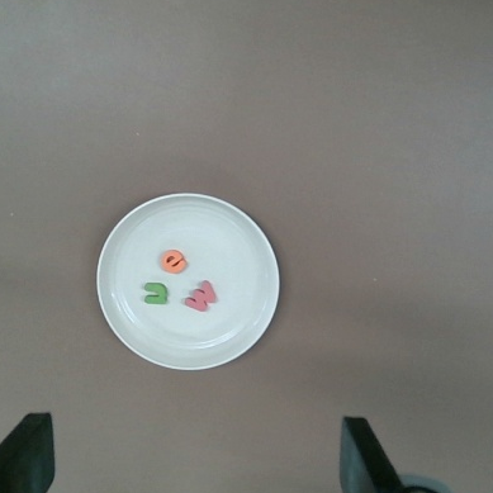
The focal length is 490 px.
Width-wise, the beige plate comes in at 7.9 inches.
